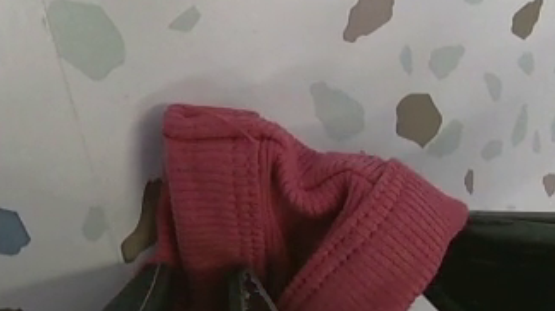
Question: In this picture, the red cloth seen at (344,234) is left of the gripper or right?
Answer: right

